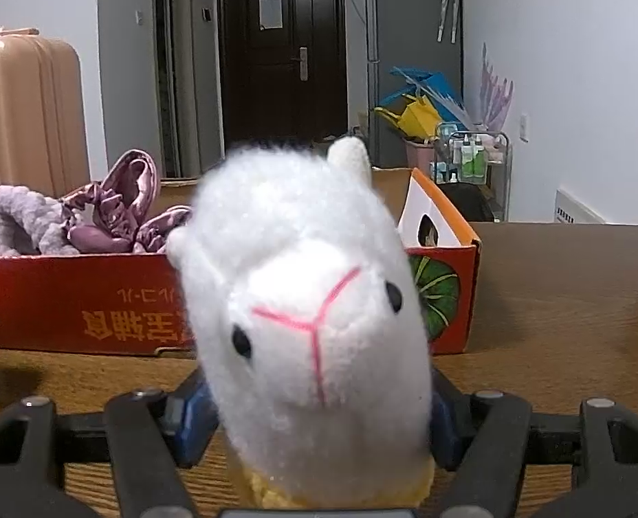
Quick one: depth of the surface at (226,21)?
~169.1 in.

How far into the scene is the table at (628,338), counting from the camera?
~11.6 in.

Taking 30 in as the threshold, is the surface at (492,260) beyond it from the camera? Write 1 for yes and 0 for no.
0

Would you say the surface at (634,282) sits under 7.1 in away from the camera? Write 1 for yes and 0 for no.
0

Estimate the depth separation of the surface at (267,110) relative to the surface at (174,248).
~176.5 in.

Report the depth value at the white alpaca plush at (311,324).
~2.8 in.

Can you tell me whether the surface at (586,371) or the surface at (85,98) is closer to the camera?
The surface at (586,371).

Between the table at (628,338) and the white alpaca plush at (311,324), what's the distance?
~12.1 in.

